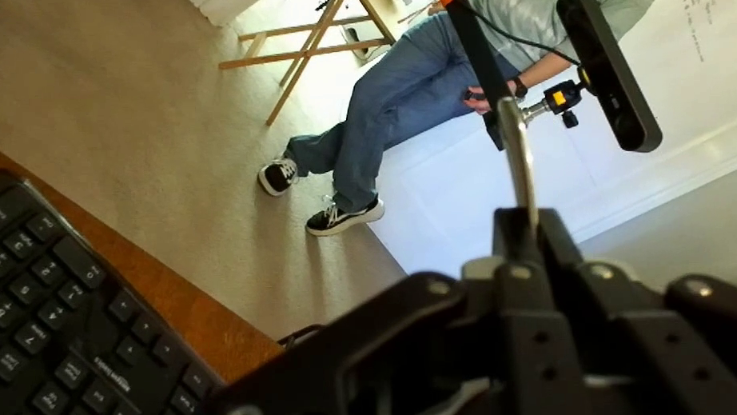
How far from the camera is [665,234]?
2.62 metres

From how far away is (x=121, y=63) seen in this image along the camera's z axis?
176.5 cm

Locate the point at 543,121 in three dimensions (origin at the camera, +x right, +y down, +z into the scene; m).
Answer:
(0.712, -0.347, 2.321)

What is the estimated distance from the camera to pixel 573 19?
542 mm

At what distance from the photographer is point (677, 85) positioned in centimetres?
215.1

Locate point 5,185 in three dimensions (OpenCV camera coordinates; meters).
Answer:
(-0.202, -0.013, 0.347)

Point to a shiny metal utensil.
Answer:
(518,154)

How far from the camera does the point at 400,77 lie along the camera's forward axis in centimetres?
194.7

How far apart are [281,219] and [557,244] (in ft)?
6.63

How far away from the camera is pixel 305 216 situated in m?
2.29

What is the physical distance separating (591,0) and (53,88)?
1.38 meters

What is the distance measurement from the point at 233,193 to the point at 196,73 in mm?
469

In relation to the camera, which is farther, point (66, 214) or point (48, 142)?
point (48, 142)

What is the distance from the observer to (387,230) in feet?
9.10

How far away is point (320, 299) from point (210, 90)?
0.84m

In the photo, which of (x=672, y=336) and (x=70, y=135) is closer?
(x=672, y=336)

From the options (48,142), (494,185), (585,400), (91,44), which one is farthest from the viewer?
(494,185)

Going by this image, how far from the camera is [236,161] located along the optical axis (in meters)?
2.05
